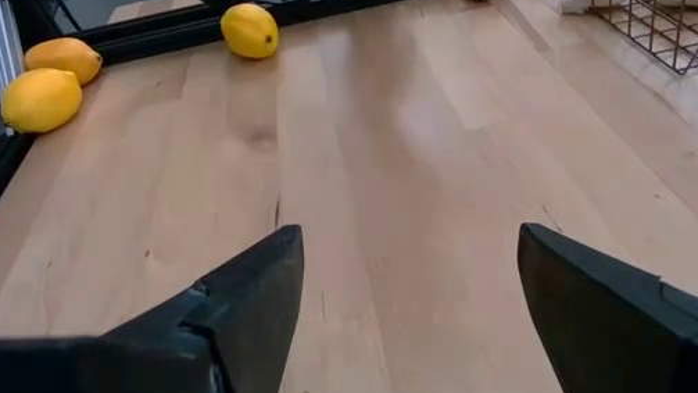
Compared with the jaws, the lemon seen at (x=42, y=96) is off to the left.
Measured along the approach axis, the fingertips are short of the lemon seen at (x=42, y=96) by 30 centimeters.
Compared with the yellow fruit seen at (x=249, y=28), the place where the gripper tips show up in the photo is lower.
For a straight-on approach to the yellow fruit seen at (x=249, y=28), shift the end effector 12 centimeters left and 3 centimeters up.
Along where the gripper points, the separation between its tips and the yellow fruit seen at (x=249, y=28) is 36 centimeters.
